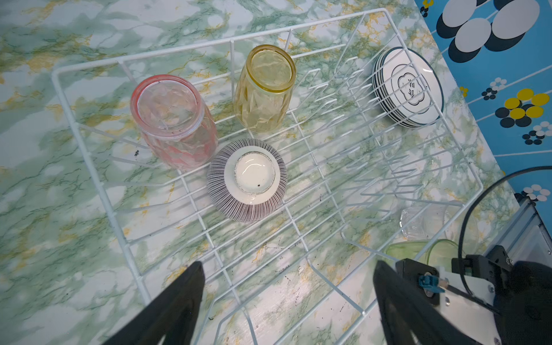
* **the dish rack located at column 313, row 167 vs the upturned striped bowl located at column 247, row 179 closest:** The upturned striped bowl.
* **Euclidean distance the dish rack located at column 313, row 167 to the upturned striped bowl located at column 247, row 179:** 15 cm.
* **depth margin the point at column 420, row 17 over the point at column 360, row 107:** 16 cm.
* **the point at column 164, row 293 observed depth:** 7 cm.
